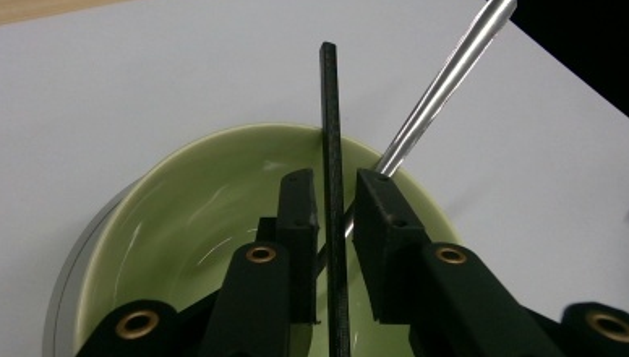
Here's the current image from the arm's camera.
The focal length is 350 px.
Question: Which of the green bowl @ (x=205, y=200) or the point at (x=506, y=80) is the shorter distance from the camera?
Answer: the green bowl @ (x=205, y=200)

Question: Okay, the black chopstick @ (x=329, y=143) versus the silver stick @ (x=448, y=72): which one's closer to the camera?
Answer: the black chopstick

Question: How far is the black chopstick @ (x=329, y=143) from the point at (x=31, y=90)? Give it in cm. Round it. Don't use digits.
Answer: seventeen centimetres

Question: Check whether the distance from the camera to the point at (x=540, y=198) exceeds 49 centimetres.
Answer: nope

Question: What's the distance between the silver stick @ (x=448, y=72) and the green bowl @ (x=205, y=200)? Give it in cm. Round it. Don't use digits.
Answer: ten centimetres

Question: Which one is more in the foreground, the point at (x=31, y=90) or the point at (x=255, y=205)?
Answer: the point at (x=255, y=205)

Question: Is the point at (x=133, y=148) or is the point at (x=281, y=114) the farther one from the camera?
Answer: the point at (x=281, y=114)

